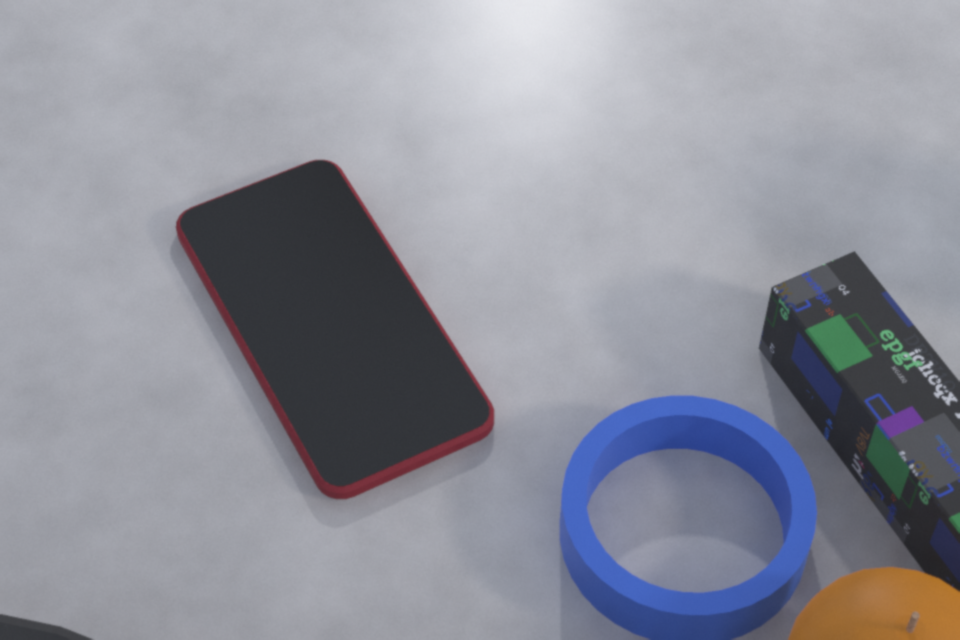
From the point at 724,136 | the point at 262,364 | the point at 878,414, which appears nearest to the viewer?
the point at 878,414

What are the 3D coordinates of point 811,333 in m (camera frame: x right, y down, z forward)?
(0.126, 0.005, 0.732)

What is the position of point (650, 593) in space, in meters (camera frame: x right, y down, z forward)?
(0.061, 0.098, 0.688)

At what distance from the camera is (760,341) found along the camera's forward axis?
2.544 feet

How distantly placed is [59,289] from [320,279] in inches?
4.28

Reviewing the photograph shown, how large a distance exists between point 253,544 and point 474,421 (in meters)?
0.10

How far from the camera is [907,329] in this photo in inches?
28.89

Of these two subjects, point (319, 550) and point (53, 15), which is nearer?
point (319, 550)

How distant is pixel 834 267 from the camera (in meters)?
0.75

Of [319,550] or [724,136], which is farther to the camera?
[724,136]

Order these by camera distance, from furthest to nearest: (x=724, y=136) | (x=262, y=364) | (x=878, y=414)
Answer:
(x=724, y=136) > (x=262, y=364) > (x=878, y=414)

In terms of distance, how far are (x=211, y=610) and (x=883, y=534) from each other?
0.25 metres

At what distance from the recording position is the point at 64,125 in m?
0.85

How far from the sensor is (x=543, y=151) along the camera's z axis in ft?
2.76

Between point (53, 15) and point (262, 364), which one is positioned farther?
point (53, 15)

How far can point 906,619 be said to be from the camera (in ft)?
2.08

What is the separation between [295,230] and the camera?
0.81 metres

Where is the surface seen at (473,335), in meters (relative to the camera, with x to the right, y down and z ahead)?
(-0.003, 0.006, 0.784)

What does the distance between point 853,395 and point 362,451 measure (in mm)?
187

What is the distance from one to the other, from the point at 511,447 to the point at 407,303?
77 mm

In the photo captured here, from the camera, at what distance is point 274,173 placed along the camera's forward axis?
0.83m

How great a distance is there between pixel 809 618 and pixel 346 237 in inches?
10.36

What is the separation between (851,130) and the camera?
0.85 meters
